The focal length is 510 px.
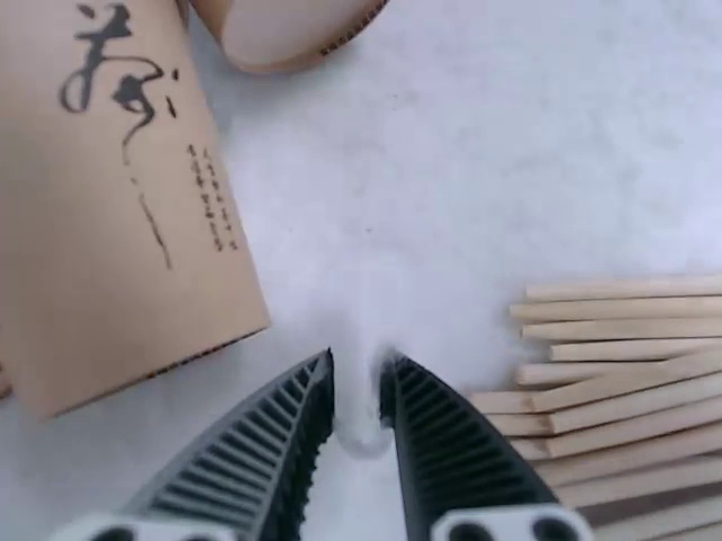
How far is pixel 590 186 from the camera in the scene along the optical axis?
15.1cm

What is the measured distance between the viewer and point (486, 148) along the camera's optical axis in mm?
153

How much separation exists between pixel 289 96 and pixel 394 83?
3.2 cm

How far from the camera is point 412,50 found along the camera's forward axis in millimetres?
156

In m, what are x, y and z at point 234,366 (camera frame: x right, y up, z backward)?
(-0.035, -0.031, -0.154)

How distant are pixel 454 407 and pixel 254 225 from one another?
0.082 metres

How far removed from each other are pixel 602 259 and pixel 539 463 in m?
0.060

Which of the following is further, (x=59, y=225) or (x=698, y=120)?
(x=698, y=120)

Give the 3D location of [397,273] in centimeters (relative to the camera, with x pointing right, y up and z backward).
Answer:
(1.4, -0.2, -15.3)

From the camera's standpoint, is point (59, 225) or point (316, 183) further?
point (316, 183)

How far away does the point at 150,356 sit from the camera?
107mm

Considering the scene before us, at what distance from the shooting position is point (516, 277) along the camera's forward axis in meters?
0.150

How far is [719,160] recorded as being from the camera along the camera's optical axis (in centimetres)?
14.9

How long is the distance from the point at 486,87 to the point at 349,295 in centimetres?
7.5

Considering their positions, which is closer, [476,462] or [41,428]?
[476,462]

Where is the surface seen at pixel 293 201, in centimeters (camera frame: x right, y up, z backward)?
(-1.7, 2.0, -15.8)

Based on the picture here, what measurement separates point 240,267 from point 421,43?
0.088 m

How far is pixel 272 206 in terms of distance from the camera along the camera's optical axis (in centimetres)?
15.8

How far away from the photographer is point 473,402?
0.470 feet

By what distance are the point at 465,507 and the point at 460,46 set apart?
0.418 feet

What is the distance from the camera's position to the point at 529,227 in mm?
151
